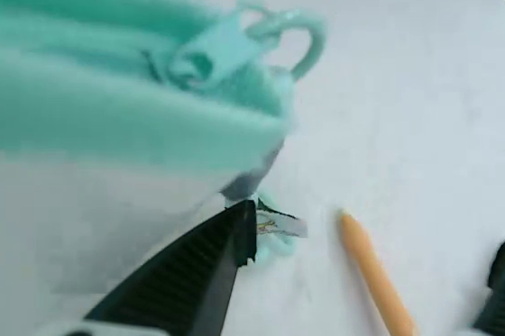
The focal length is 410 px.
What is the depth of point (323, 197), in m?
0.222
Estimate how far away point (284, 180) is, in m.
0.223
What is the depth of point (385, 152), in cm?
24.1
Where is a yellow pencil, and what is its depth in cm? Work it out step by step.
Pixel: (379, 289)
Opposite edges: (370, 294), (391, 282)
Size in pixels = √((391 - 370)² + (294 - 282)²) = 24 px
Actual size ≈ 1.2 cm
Depth = focal length · actual size / size in pixels = 410 · 1.2 / 24 = 20.5 cm
